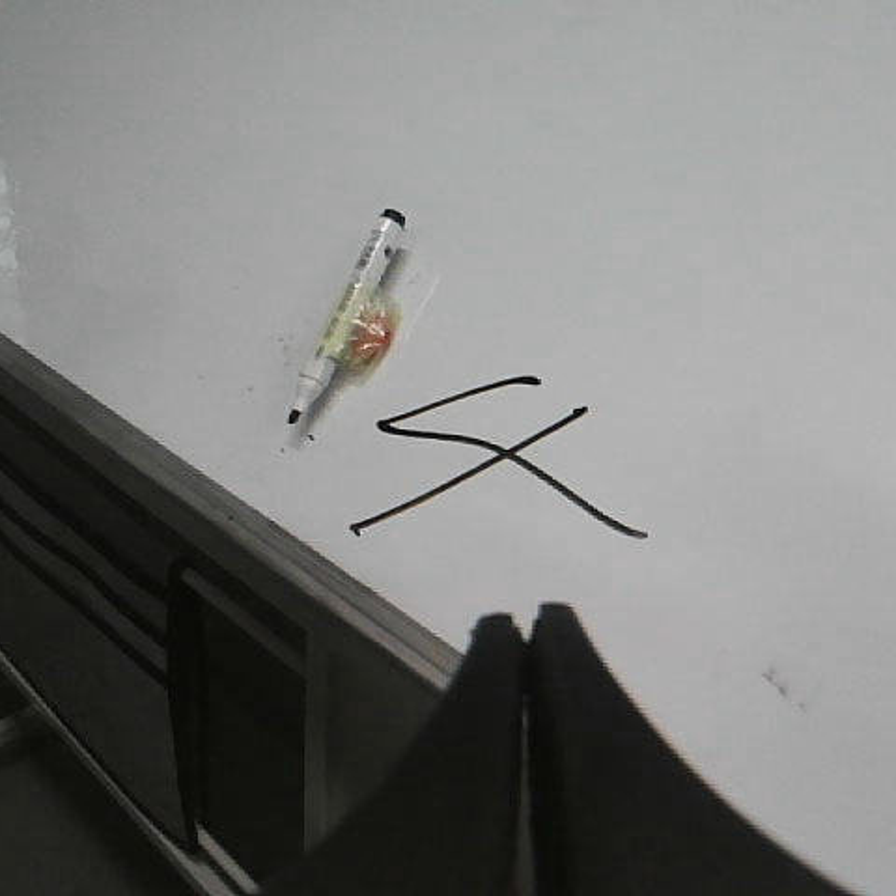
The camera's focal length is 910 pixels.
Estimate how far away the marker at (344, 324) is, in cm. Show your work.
Physical size ≈ 12.5 cm
Edges: (296, 420), (400, 216)
Size in pixels = sqrt((400 - 296)^2 + (420 - 216)^2) = 229 px
Distance = focal length * physical size / size in pixels = 910 * 12.5 / 229 = 49.7 cm
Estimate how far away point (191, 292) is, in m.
0.56
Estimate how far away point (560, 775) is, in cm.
7.8
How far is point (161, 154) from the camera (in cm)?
63.8
